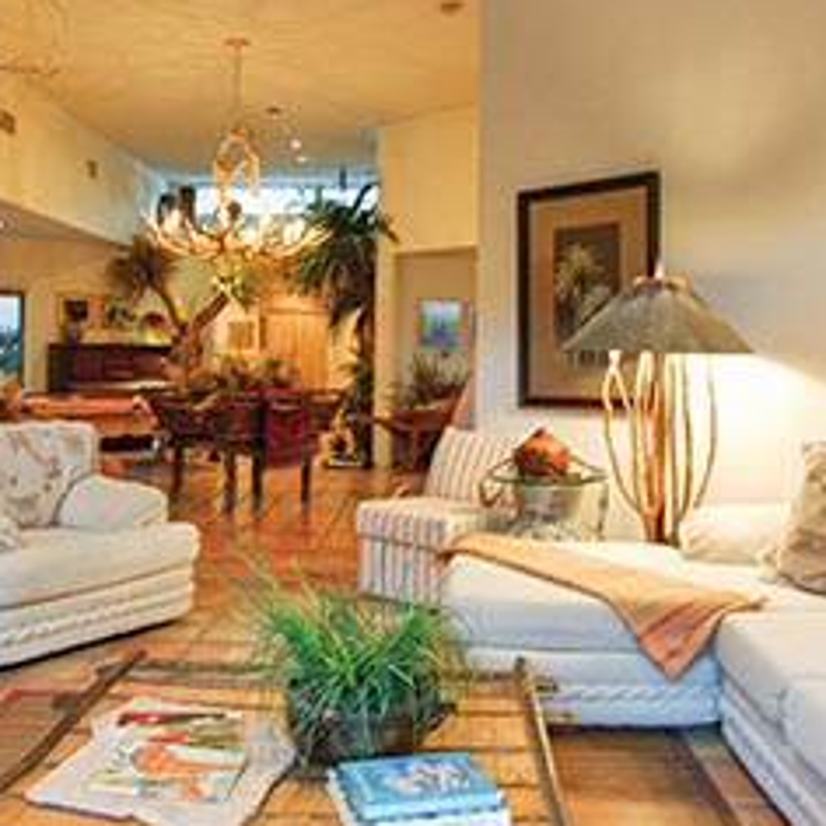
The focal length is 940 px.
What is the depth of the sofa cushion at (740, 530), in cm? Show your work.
Edges: (678, 533), (783, 533)
Physical span ≈ 38.2 cm
Apparent span = 783 − 678 = 105 px
Distance = focal length × physical span ÷ apparent span = 940 × 38.2 ÷ 105 = 342.0 cm
